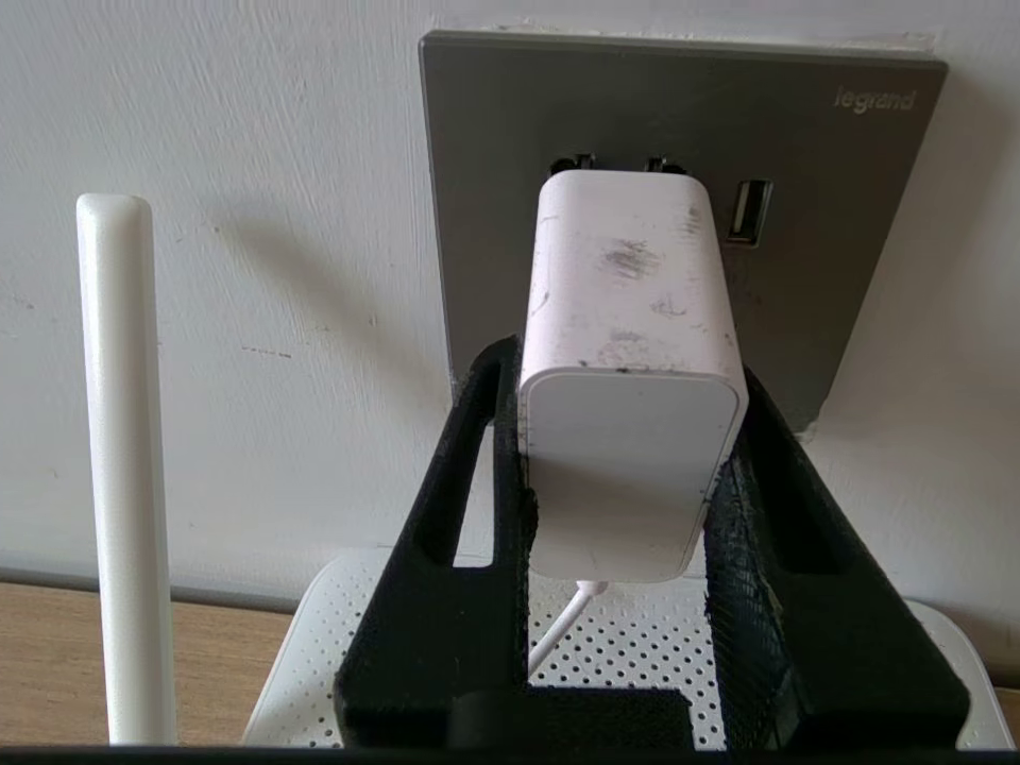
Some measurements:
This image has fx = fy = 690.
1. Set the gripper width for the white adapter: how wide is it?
~2.9 centimetres
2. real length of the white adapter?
~6.9 centimetres
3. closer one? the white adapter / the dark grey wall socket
the white adapter
